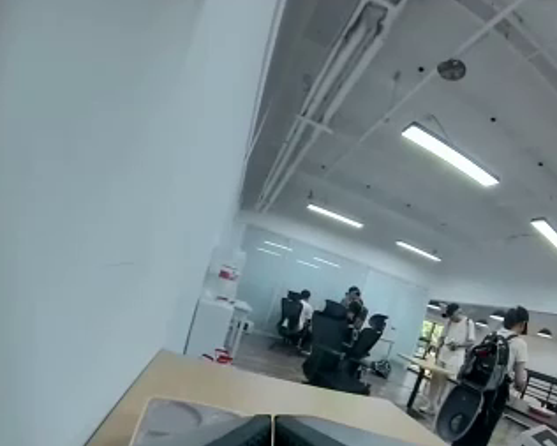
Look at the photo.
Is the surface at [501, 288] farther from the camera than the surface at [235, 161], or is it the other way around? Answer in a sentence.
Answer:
The surface at [501, 288], it's more distant.
